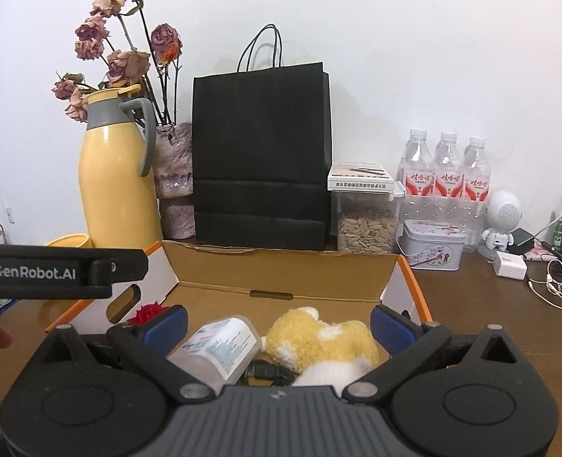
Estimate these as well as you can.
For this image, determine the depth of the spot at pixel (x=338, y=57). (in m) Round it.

0.48 m

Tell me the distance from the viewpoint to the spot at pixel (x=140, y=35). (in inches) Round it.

21 in

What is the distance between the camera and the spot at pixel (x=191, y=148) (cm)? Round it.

53 cm

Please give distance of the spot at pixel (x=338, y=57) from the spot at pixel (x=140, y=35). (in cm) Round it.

50 cm

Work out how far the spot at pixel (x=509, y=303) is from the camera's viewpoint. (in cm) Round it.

32 cm

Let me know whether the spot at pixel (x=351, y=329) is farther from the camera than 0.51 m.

nope

